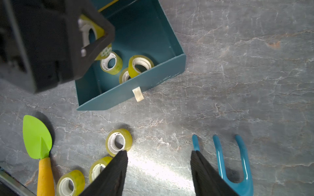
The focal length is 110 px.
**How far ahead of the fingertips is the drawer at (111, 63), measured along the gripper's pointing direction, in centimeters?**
18.5 centimeters

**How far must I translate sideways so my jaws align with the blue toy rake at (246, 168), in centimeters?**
right by 12.1 centimeters

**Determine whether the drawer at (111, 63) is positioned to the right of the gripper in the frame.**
nope

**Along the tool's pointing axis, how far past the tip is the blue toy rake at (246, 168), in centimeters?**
3.2 centimeters

